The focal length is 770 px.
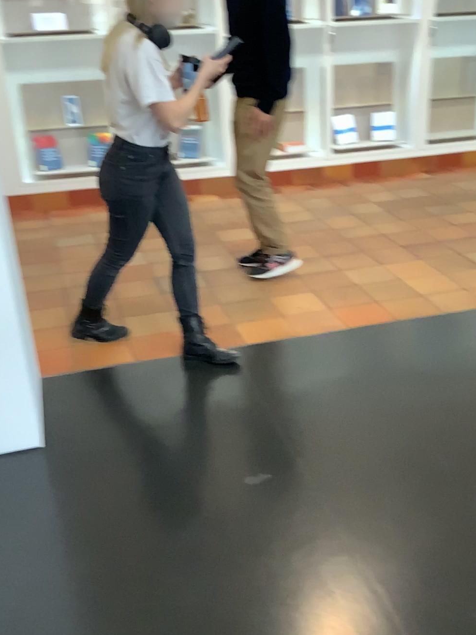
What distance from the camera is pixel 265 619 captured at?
193 centimetres

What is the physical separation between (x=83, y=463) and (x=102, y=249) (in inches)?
42.3

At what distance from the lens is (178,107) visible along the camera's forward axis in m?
2.97

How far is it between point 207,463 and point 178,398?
491mm

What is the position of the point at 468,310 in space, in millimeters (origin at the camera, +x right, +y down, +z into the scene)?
(1116, -32, 3681)

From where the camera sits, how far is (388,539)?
219 cm

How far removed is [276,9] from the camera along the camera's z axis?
145 inches

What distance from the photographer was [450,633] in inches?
72.6

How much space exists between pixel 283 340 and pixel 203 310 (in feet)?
1.73

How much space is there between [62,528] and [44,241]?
3.01 m

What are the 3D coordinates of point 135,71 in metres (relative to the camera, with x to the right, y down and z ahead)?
(-0.37, -0.89, 2.86)

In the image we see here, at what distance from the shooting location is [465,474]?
2463mm

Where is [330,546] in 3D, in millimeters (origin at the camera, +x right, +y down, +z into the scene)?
(267, 659, 2178)

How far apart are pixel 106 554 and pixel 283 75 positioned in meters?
2.49

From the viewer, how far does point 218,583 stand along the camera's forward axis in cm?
206

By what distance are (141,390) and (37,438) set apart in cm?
51

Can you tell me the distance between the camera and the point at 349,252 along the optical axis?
15.0 feet

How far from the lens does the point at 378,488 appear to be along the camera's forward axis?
2422 millimetres
